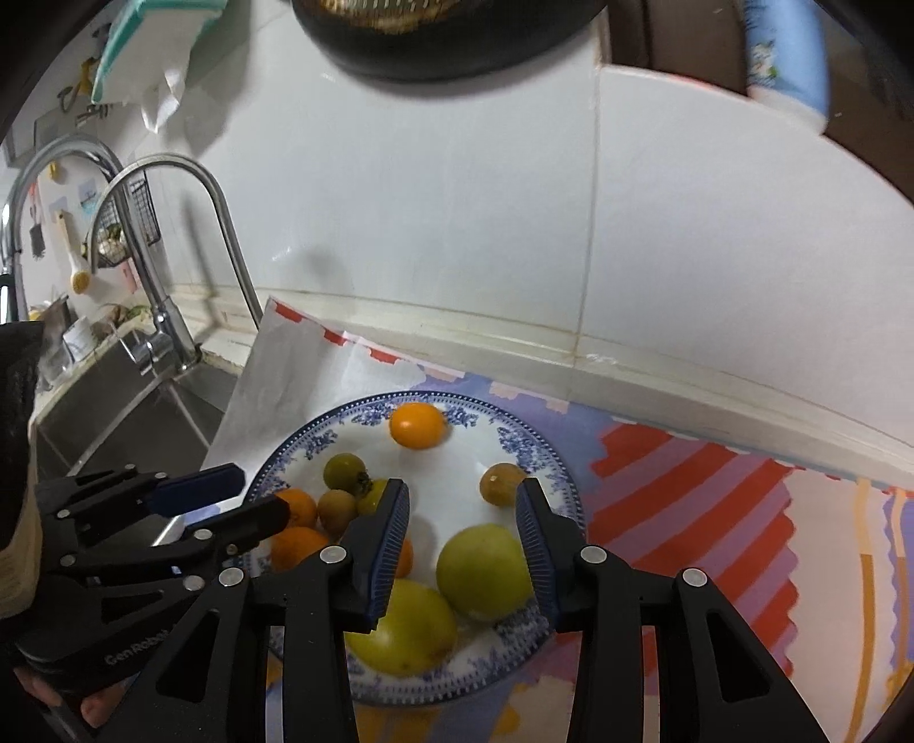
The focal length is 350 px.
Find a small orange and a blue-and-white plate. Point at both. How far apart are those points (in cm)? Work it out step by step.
Small orange: at (417, 424), depth ≈ 23.3 cm
Blue-and-white plate: at (549, 458), depth ≈ 22.2 cm
Difference in the image plane ≈ 8.9 cm
Depth difference = 23.3 - 22.2 = 1.1 cm
Total distance = √(difference in the image plane² + depth difference²) = √(8.9² + 1.1²) = 9.0 cm
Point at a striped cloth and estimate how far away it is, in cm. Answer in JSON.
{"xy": [714, 492], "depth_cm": 19.7}
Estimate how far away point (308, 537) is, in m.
0.16
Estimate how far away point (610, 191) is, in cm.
16.7
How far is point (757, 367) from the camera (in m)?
0.18
